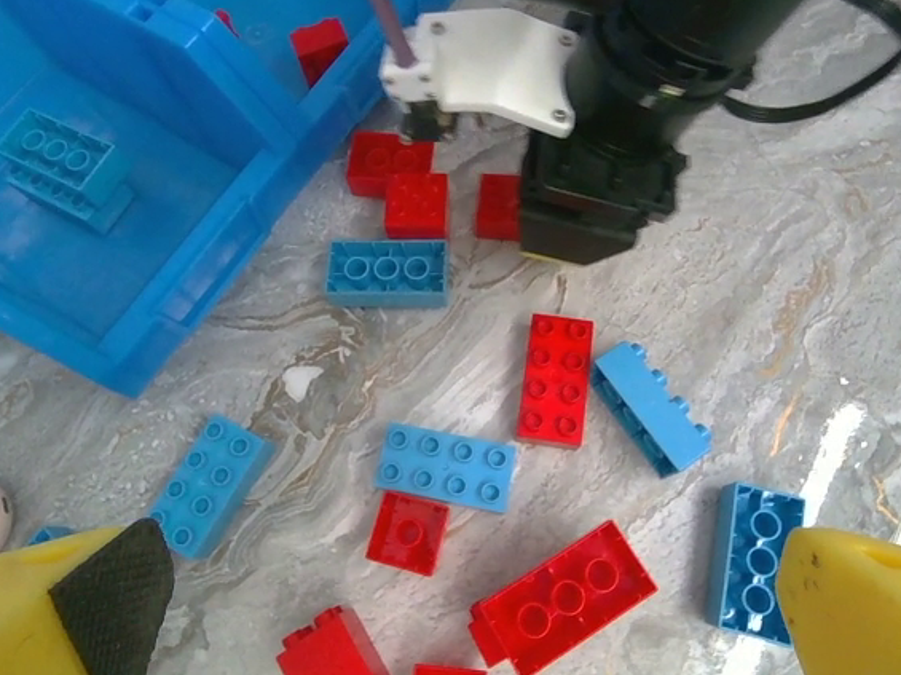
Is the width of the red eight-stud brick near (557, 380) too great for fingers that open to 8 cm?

Nope.

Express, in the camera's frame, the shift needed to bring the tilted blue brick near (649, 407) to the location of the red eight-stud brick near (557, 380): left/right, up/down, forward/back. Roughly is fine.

4 cm left, 1 cm up, 2 cm forward.

